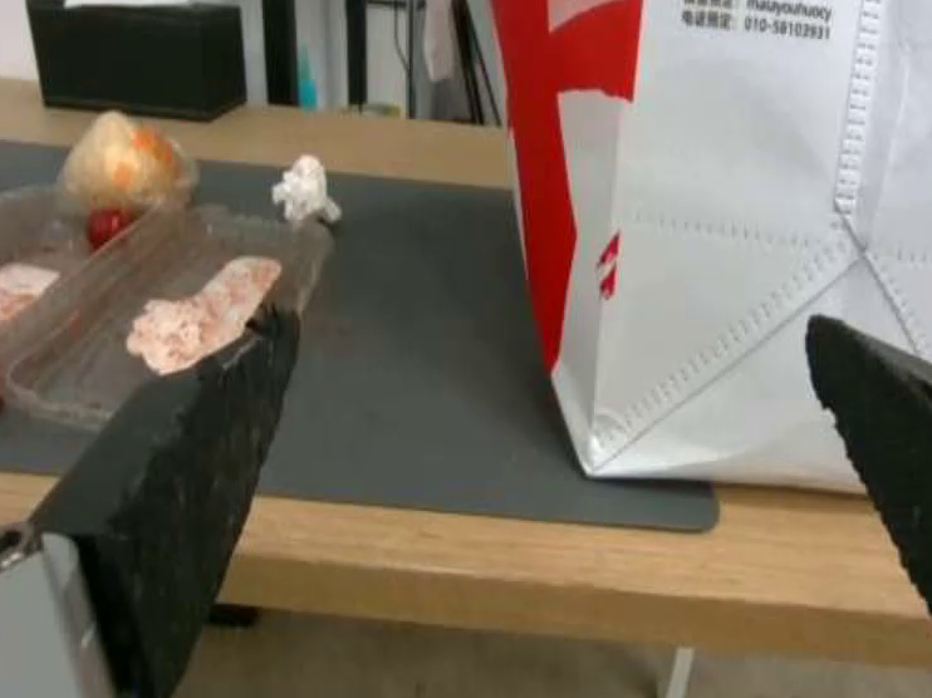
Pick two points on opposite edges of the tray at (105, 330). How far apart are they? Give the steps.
Physical span ≈ 19.1 cm
Opposite edges: (2, 390), (286, 226)
Apparent span = √((286 - 2)² + (390 - 226)²) = 328 px
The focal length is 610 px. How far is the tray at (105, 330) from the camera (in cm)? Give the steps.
Depth = focal length × physical span / apparent span = 610 × 19.1 / 328 = 35.5 cm
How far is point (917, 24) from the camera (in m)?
0.221
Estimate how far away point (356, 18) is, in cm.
148.6
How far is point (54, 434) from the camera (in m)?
0.287
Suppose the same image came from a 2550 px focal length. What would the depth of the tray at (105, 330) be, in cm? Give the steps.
Depth = focal length × physical span / apparent span = 2550 × 19.1 / 328 = 148.5 cm
